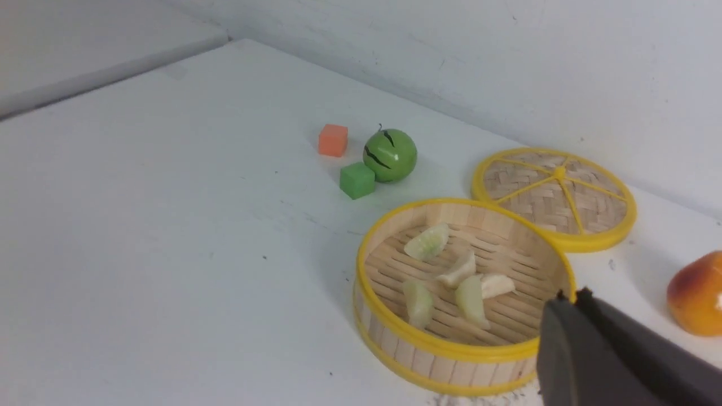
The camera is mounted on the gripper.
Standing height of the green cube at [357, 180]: 3cm
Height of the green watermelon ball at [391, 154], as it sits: 7cm
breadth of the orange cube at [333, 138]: 4cm
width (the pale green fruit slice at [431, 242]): 3cm
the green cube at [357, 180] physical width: 5cm
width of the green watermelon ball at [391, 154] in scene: 7cm
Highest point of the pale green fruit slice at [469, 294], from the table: 6cm
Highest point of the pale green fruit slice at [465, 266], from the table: 5cm
